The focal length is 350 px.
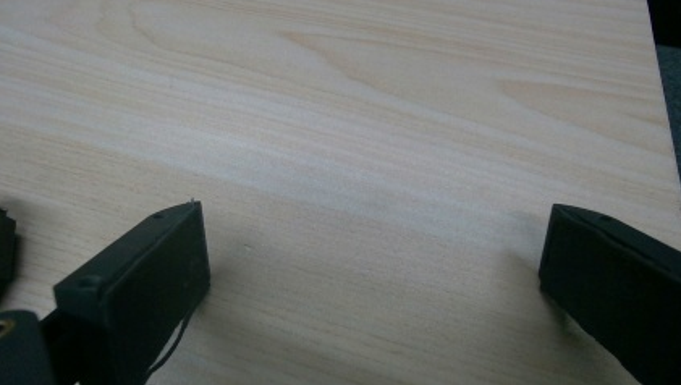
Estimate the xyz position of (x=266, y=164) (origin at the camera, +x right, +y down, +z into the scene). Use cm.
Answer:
(-2.4, -0.9, 11.6)

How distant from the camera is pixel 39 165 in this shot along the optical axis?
11.6cm

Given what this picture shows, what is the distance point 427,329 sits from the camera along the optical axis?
0.303 ft

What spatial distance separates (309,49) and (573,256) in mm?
115

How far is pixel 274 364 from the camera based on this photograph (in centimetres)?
8.8

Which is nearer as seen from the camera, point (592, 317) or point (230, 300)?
point (592, 317)

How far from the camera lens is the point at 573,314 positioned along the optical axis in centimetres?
7.8

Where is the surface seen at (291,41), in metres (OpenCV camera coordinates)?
(-0.020, -0.062, 0.143)

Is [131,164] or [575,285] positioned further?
[131,164]

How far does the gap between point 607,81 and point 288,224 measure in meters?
0.130

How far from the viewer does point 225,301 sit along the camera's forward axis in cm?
9.6

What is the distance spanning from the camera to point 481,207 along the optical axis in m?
0.108

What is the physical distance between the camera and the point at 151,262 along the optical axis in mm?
61

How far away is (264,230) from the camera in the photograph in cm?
10.5

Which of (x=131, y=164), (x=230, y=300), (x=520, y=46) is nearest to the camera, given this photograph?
(x=230, y=300)

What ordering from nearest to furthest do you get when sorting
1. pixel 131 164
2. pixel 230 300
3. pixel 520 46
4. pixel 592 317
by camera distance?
pixel 592 317 → pixel 230 300 → pixel 131 164 → pixel 520 46

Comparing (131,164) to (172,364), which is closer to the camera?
(172,364)

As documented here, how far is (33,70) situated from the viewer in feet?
0.447

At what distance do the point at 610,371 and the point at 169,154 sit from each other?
14.1cm

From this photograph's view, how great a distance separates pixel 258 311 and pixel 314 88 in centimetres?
8.1

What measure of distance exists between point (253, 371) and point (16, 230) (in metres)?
0.084

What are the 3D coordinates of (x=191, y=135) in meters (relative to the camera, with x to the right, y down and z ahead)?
(-0.052, -0.020, 0.121)

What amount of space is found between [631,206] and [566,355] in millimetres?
53
